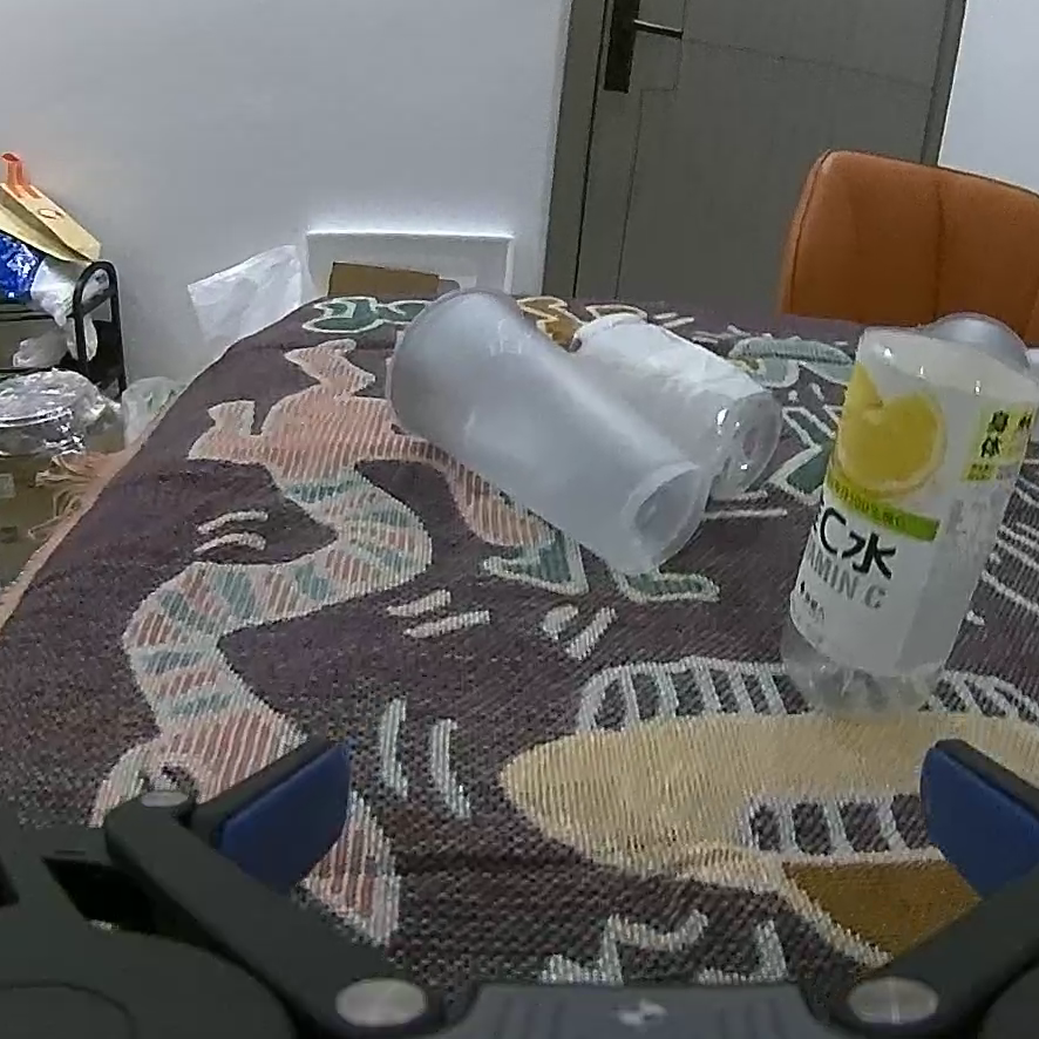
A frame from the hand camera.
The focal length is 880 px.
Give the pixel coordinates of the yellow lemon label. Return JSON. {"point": [905, 518]}
